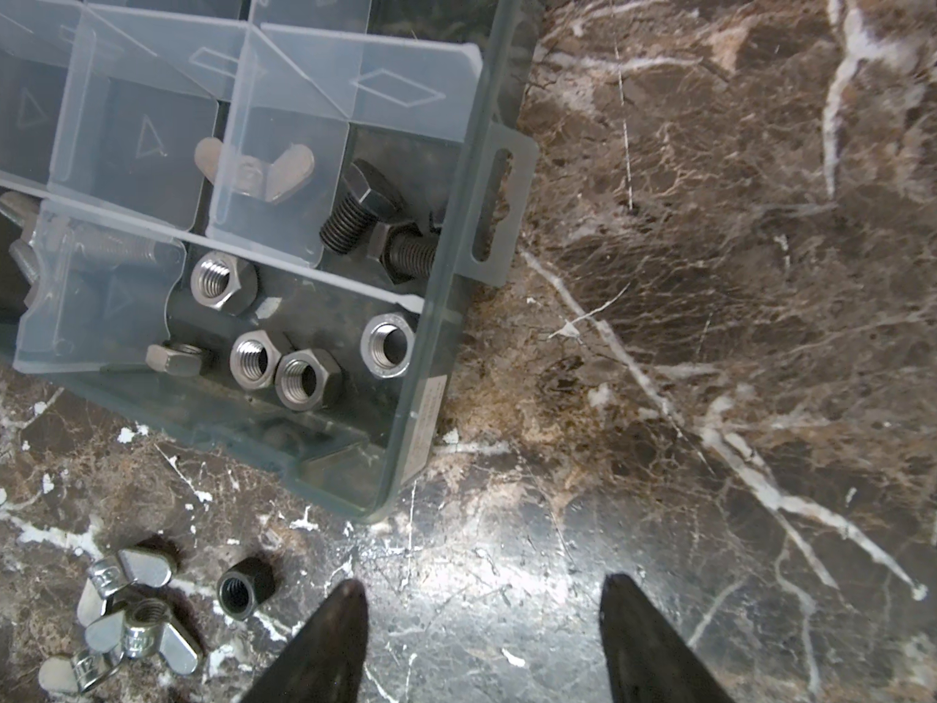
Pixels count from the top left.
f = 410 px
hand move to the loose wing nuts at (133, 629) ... 16.3 cm left, 10.2 cm down, 5.9 cm forward
